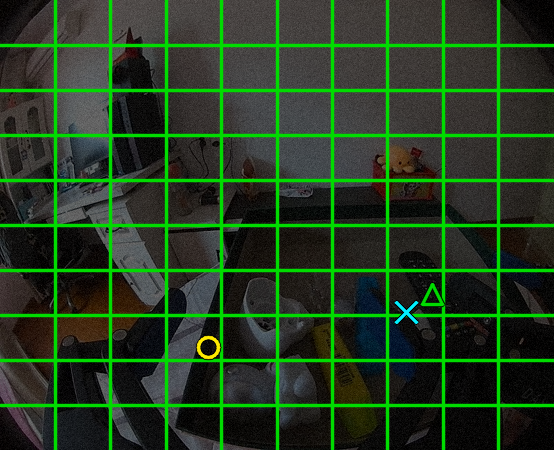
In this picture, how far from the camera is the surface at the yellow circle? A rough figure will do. 5 inches
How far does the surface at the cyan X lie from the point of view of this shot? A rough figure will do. 6 inches
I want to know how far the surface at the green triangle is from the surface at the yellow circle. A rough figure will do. 7 inches
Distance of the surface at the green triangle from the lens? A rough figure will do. 6 inches
